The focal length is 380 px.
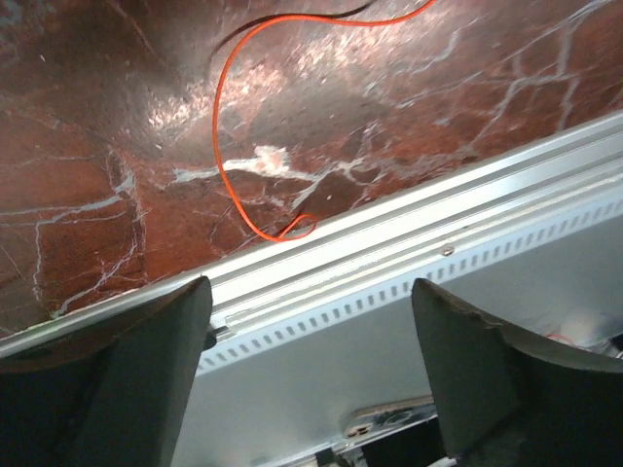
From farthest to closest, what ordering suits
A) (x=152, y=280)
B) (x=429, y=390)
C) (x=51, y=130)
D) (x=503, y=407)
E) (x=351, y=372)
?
(x=429, y=390) > (x=351, y=372) > (x=152, y=280) > (x=51, y=130) > (x=503, y=407)

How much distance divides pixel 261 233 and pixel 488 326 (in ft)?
0.586

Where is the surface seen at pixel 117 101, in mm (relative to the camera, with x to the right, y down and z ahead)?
(-89, -61, 172)

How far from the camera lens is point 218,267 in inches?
10.43

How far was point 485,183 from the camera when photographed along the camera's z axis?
27.8cm

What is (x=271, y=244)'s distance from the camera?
0.865 feet

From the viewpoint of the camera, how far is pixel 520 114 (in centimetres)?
24.2

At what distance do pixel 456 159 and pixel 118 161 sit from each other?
205 mm

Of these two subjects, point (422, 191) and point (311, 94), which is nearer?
point (311, 94)

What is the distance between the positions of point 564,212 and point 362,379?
29.1cm

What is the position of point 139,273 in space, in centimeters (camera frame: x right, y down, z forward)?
(-11.4, 2.6, 25.0)

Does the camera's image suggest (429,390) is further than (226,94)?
Yes

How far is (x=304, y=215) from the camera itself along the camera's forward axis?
0.830 feet

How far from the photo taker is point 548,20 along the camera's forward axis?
0.202 metres

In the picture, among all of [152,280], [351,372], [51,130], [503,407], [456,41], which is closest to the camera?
[503,407]

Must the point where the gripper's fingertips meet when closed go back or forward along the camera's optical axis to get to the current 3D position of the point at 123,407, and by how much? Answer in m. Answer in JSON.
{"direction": "back", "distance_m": 0.068}

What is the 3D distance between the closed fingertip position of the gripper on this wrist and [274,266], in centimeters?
13.1

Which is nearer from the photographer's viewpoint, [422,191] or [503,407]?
[503,407]

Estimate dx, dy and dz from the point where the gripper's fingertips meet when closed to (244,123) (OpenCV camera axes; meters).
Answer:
(-0.029, -0.076, 0.047)

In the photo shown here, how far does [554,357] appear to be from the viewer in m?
0.069

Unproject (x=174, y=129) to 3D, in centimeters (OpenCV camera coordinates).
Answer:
(-6.9, -5.2, 18.9)

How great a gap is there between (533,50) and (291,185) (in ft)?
0.516

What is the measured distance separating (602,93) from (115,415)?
12.46 inches

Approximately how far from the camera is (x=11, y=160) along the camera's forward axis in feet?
0.581

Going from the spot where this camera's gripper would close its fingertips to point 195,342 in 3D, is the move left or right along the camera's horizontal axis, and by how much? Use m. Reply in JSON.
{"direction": "left", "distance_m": 0.034}

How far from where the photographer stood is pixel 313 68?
186 millimetres
